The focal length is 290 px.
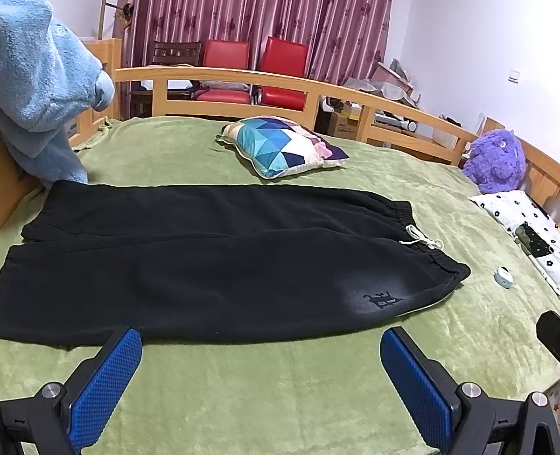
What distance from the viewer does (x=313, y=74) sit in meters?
2.33

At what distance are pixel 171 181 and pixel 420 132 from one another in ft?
7.25

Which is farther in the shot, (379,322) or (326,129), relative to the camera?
(326,129)

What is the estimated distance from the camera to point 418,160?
1.33m

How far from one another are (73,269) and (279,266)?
352mm

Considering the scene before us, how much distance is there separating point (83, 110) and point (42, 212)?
0.24 metres

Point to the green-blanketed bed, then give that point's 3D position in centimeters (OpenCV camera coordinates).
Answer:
(266, 412), at (-1.3, 21.6, 28.7)

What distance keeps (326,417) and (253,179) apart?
24.57 inches

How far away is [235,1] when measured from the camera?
5.968ft

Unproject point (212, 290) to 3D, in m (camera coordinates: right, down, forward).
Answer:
(-0.102, 0.095, 0.419)

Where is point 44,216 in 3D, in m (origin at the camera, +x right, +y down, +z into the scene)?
(-0.505, -0.034, 0.465)

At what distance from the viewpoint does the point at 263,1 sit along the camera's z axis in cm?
185.2

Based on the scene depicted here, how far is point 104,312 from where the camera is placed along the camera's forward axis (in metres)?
0.34

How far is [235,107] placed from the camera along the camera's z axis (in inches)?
44.93

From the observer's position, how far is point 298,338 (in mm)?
388

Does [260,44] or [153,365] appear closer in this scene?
[153,365]

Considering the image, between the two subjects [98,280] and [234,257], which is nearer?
[98,280]

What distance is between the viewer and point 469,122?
5.153ft
